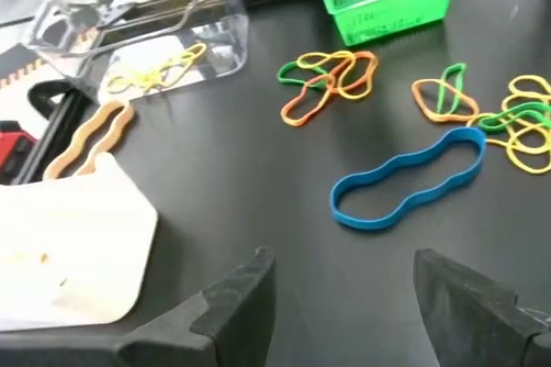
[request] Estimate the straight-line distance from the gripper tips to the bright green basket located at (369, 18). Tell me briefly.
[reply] Roughly 38.7cm.
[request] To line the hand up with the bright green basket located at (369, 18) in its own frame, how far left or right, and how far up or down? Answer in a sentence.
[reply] Move 5.2cm to the right and 11.5cm up.
